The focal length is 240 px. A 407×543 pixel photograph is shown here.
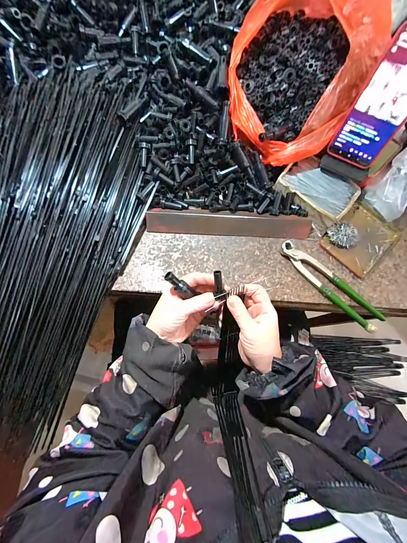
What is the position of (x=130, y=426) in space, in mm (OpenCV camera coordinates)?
(-92, 195, 301)

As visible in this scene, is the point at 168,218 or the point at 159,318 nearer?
the point at 159,318

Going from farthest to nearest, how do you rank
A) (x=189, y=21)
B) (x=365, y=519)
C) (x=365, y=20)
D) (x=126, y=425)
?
(x=189, y=21) → (x=365, y=20) → (x=126, y=425) → (x=365, y=519)

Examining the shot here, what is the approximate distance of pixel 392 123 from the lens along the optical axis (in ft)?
1.166

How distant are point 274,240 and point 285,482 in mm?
333

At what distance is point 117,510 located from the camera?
0.199 metres

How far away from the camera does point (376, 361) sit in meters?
1.100

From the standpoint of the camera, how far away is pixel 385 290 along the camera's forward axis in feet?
1.354

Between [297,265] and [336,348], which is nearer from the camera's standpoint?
[297,265]

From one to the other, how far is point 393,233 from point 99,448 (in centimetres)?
57.4

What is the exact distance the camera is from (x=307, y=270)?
41.3 cm

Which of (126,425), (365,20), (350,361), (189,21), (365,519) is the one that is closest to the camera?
(365,519)

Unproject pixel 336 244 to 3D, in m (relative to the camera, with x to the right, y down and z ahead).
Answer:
(0.237, -0.047, 0.425)

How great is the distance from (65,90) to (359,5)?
0.466 meters

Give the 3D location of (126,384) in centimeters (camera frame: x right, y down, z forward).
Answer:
(-10.0, 14.6, 31.1)

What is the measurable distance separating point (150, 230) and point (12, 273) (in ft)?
0.726

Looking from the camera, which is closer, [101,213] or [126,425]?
[126,425]

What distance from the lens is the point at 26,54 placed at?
45.4cm

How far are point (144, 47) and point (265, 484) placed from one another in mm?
749

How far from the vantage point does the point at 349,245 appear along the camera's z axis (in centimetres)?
42.3

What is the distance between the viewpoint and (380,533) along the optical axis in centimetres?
16.8

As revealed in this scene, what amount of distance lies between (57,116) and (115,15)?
268 millimetres

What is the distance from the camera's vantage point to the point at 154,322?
12.87 inches
